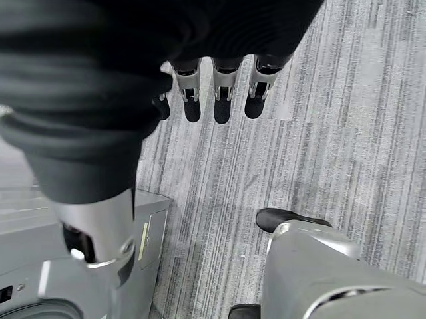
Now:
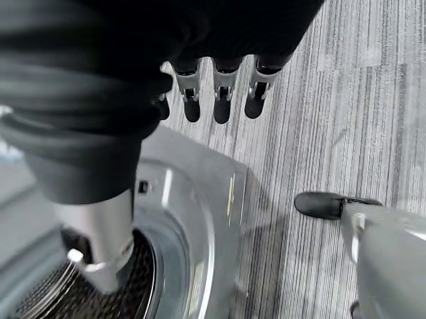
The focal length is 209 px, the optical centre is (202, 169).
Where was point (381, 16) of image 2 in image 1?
[299, 73]
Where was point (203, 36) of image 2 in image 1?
on the gripper
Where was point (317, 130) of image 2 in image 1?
[234, 172]
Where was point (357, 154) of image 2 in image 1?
[262, 199]
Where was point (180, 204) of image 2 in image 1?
[64, 290]
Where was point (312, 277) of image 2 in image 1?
[218, 304]
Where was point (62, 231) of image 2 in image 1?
on the gripper
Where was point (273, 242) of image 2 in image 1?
[188, 272]
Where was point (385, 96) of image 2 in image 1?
[291, 150]
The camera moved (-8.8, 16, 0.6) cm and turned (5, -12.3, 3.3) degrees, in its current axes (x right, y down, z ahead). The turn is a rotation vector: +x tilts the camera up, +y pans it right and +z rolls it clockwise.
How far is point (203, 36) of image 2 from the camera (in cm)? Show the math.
In image 1: it moves with the camera, so can't triangulate
Estimated depth ≈ 6.6 cm
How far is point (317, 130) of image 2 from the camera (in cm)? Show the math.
In image 1: (234, 172)
Lens distortion: small
Corrected for the turn = (234, 172) rotated by (-5, 12.3, -3.3) degrees = (283, 188)
Disparity in y = 188 - 130 = 58 px
Pixels from centre = 188 - 169 = 19 px
Depth = (focal length * move down - pixels from centre * move ahead) / disparity = (209 * 16 - 19 * 0.6) / 58 = (3344 - 11.4) / 58 = 3332.6 / 58 = 57.5 cm
